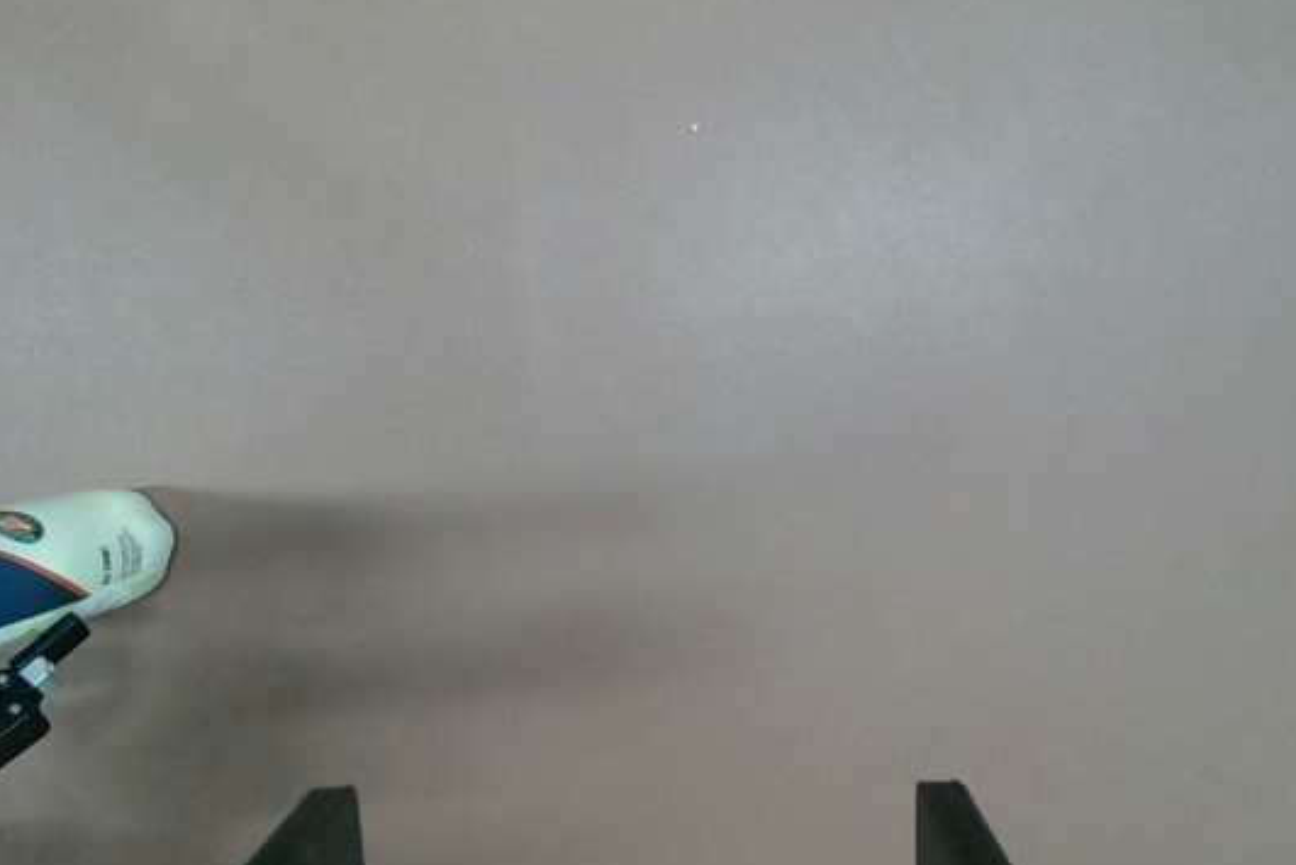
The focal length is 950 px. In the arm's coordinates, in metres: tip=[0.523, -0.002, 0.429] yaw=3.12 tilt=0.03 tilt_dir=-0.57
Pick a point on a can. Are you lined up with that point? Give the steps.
Can: pixel (42, 564)
Where the gripper would land: (694, 482)
Error right in the picture ≈ -0.326 m
Error up in the picture ≈ -0.022 m
Picture right, in the arm's axes = (cos(yaw), sin(yaw)) = (cos(3.12), sin(3.12)) = (-1.000, 0.022)
Picture up, in the arm's axes = (-sin(yaw), cos(yaw)) = (-0.022, -1.000)
Move = error right × picture right + error up × picture up = -0.326 × (-1.000, 0.022) + (-0.022) × (-0.022, -1.000) = (0.326, 0.015) m
Goal = tip + move = (0.523, -0.002) + (0.326, 0.015) = (0.849, 0.013) m
Length of the move = √(0.326² + 0.015²) = 0.326 m
Lined up (within 0.02 m)? 0.326 ≥ 0.02, so no
